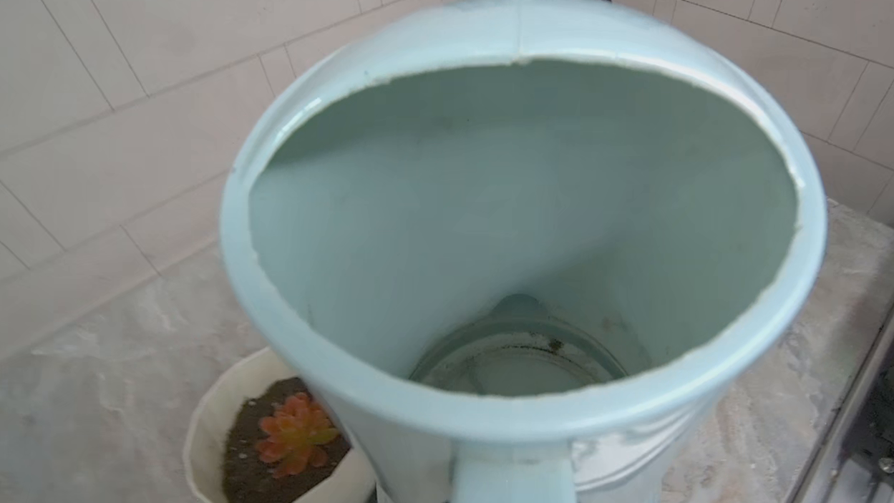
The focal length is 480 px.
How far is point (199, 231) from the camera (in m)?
0.688
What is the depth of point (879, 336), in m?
0.555
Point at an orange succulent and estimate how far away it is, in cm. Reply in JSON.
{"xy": [298, 428], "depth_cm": 39.5}
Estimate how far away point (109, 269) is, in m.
0.629
